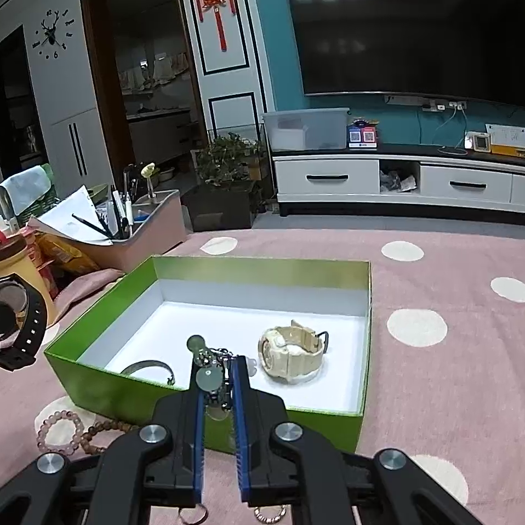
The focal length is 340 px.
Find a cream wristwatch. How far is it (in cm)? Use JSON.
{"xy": [291, 353], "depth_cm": 28.9}
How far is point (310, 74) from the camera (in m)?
1.73
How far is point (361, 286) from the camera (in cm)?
34.9
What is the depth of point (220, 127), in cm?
213.8
